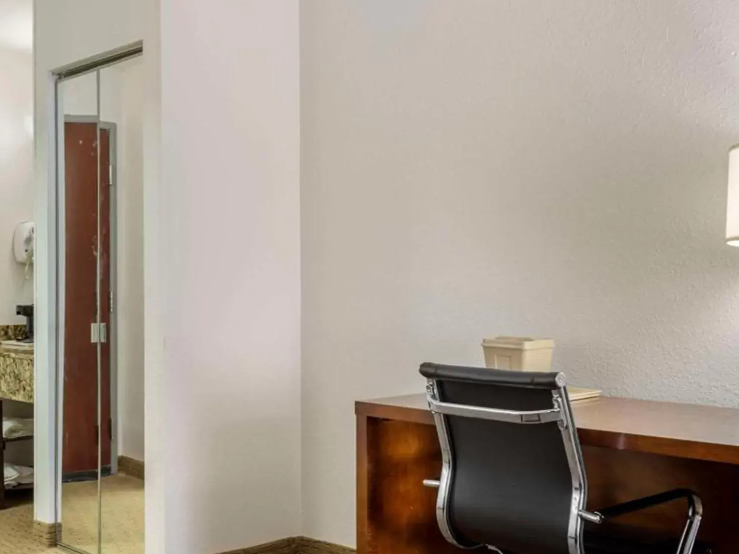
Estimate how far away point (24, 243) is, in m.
5.289
